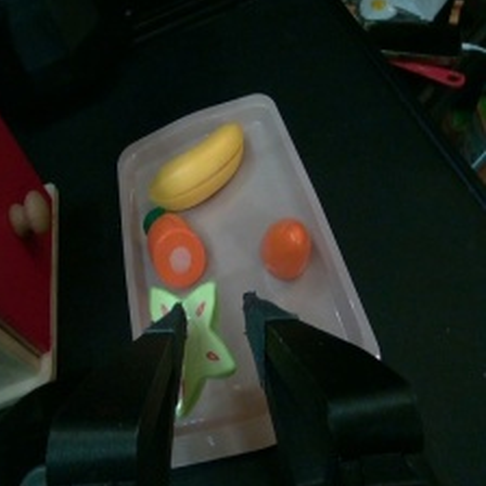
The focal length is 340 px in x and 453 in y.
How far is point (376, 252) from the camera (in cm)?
23.6
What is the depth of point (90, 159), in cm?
32.7
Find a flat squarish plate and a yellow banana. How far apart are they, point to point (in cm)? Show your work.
Flat squarish plate: at (317, 222), depth ≈ 24.2 cm
Yellow banana: at (196, 170), depth ≈ 26.1 cm
Difference across the image ≈ 9.3 cm
Depth difference = 26.1 - 24.2 = 1.9 cm
Distance = √(difference across the image² + depth difference²) = √(9.3² + 1.9²) = 9.5 cm
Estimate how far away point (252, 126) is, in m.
0.303
